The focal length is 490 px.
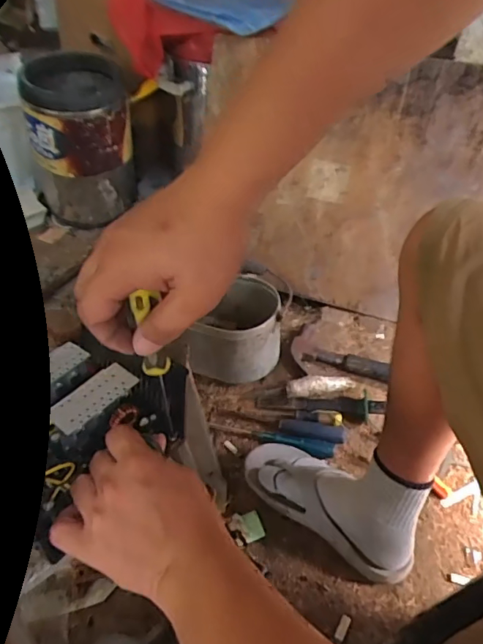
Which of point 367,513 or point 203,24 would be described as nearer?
point 367,513

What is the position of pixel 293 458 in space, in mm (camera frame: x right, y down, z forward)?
(84, 220, 784)

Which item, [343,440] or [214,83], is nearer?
[343,440]

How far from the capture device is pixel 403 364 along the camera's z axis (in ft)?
1.766

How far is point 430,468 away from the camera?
1.956 feet

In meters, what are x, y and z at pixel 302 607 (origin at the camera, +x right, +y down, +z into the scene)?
(0.082, 0.380, 0.650)

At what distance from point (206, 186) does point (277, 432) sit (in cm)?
64.1

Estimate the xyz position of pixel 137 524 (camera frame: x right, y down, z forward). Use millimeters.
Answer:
(-66, 129, 310)

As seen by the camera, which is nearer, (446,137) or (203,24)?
(446,137)

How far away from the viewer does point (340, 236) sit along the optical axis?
1.031 m

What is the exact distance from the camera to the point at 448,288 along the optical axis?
0.425 metres

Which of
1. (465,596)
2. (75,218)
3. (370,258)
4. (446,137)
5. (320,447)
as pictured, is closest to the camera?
(465,596)

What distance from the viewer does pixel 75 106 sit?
1.085 metres

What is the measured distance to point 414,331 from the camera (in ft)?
1.678

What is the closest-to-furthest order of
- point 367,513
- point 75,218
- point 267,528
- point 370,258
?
point 367,513 < point 267,528 < point 370,258 < point 75,218

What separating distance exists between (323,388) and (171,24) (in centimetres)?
86.5

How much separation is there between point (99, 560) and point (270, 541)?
1.522ft

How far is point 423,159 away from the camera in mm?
932

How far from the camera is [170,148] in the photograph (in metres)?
1.498

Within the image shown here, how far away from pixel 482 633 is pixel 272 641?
0.154m

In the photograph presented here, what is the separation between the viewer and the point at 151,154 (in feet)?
4.972

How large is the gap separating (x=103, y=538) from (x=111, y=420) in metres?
0.127

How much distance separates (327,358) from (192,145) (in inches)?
35.31
